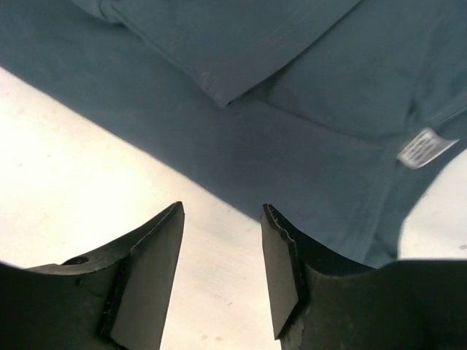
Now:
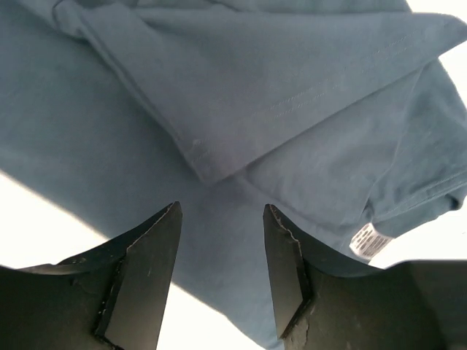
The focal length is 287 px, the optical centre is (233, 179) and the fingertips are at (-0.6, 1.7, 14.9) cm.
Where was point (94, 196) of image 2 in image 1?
[151, 133]
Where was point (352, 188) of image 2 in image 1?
[386, 91]
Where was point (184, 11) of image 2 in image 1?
out of view
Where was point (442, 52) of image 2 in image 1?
out of view
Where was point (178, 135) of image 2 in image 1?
[191, 72]
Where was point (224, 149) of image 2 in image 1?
[233, 77]
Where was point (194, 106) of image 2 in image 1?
[203, 48]
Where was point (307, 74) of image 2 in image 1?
out of view
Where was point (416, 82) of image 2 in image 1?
out of view
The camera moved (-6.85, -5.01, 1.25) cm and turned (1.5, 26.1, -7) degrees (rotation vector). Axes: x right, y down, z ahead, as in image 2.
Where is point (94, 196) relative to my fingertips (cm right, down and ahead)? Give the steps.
Match in image 1: (151, 133)
Lens distortion: small
With the camera's turn undone = (151, 133) rotated by (-1.5, -26.1, 7) degrees = (-16, 107)
Shift in x = -16 - 94 = -110 px
Pixels from centre = -16 - 233 = -249 px
Depth = (focal length × move right - pixels from centre × move ahead) / shift = (287 × (-6.85) - (-249) × 1.25) / (-110) = (-1965.95 - (-311.25)) / (-110) = -1654.7 / (-110) = 15.0 cm
Right of the camera = (x - centre x) × depth / focal length = (94 - 233) × 15.0 / 287 = -7.3 cm
Down from the camera = (y - centre y) × depth / focal length = (196 - 179) × 15.0 / 287 = 0.9 cm
From the fingertips = (right, down, depth) - fingertips = (-7.3, 0.9, 15.0) - (-0.6, 1.7, 14.9) = (-6.7, -0.8, 0.1) cm
Is that point where the fingertips would close? no
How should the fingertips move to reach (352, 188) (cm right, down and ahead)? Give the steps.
Match in image 1: (386, 91)
Lens distortion: small
With the camera's turn undone = (386, 91) rotated by (-1.5, -26.1, 7) degrees = (250, 119)
Shift in x = 250 - 352 = -102 px
Pixels from centre = 250 - 233 = 17 px
Depth = (focal length × move right - pixels from centre × move ahead) / shift = (287 × (-6.85) - 17 × 1.25) / (-102) = (-1965.95 - 21.25) / (-102) = -1987.2 / (-102) = 19.5 cm
Right of the camera = (x - centre x) × depth / focal length = (352 - 233) × 19.5 / 287 = 8.1 cm
Down from the camera = (y - centre y) × depth / focal length = (188 - 179) × 19.5 / 287 = 0.6 cm
From the fingertips = (right, down, depth) - fingertips = (8.1, 0.6, 19.5) - (-0.6, 1.7, 14.9) = (8.7, -1.1, 4.6) cm
Is that point where the fingertips would close? no
